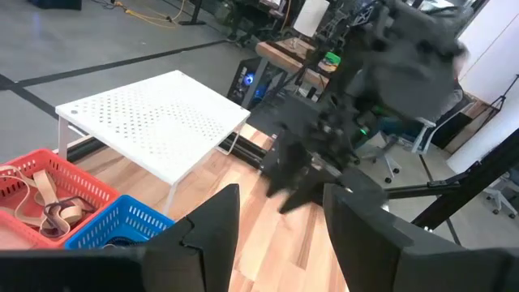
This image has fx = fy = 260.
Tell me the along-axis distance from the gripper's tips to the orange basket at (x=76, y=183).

11.2 in

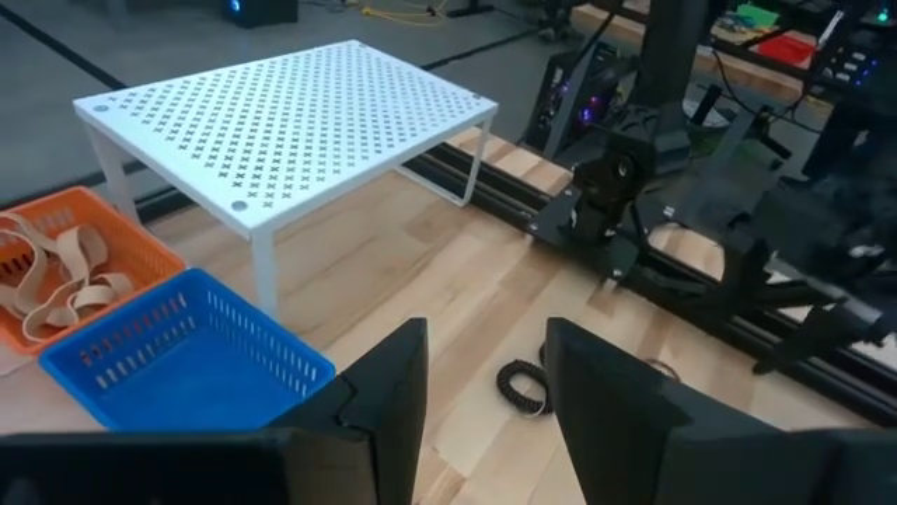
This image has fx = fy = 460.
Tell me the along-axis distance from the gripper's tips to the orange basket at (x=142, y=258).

10.5 in

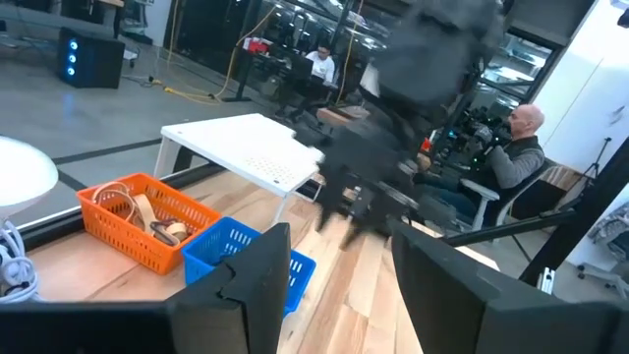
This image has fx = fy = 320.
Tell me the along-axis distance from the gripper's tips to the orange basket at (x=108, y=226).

10.1 in

